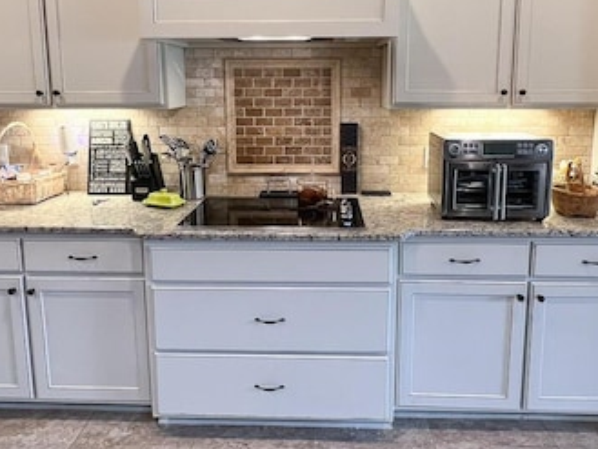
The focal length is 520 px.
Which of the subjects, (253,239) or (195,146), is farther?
(195,146)

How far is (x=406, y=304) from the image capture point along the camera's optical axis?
223cm

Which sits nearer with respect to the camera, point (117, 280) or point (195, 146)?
point (117, 280)

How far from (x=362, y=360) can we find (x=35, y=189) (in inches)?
67.4

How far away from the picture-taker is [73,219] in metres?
2.30

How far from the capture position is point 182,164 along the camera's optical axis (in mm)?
2561

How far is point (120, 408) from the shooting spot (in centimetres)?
253

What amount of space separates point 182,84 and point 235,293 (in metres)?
1.13

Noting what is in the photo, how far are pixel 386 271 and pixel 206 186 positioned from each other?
115 centimetres

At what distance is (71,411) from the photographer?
8.28ft

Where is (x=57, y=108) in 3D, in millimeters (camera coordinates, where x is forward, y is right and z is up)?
(2415, -1132, 553)

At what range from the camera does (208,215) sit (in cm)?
249

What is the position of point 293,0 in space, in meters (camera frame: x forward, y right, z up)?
(1.89, -0.02, 0.86)

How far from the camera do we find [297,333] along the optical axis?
7.29ft

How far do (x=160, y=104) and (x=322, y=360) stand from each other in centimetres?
133

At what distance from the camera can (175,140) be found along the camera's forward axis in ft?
8.25

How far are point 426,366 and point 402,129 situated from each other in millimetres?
1138

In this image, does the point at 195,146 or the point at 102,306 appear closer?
the point at 102,306

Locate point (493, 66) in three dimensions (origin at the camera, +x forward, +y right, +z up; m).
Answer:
(2.21, 0.86, 0.70)

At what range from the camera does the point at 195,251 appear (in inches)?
84.8

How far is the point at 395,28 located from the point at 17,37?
170cm
